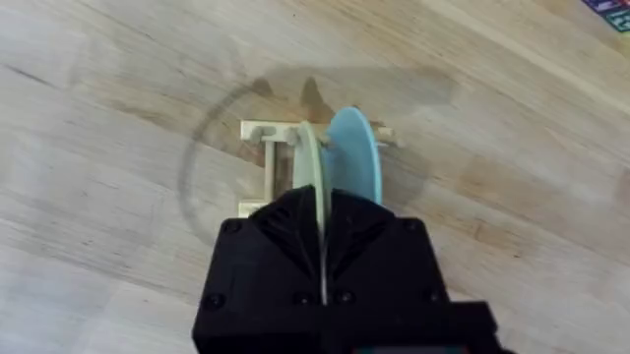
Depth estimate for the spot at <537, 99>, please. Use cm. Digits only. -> 33.6
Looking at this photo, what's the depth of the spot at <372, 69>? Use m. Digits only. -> 0.308
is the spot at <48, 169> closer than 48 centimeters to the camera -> yes
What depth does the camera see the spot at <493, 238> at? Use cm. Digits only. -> 35.5
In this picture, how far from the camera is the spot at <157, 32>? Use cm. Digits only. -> 27.8
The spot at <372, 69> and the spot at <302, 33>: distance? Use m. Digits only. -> 0.066
